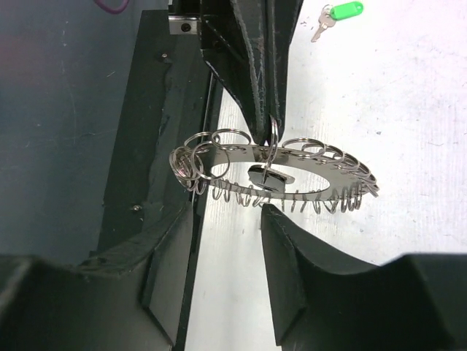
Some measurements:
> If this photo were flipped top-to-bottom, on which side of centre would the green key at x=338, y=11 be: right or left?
right
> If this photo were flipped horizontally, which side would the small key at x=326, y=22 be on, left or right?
left
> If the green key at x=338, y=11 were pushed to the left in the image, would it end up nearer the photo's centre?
yes
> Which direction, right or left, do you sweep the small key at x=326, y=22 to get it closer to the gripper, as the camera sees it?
left
